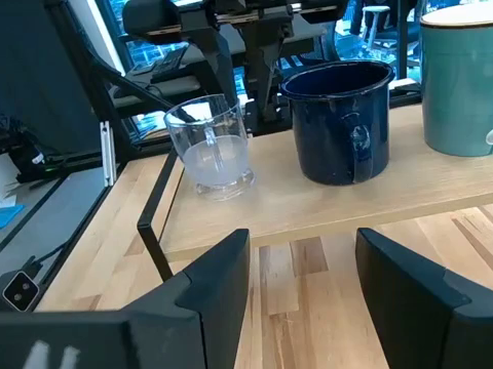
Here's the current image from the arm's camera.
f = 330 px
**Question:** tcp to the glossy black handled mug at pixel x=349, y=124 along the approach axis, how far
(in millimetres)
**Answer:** 171 mm

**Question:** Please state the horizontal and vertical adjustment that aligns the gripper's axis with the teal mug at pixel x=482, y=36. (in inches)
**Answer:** Right: 5.7 in, up: 2.9 in

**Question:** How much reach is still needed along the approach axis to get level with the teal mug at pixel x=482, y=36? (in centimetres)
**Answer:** 17.5 cm

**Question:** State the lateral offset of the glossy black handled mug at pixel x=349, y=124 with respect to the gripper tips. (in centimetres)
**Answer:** Right: 4.9 cm

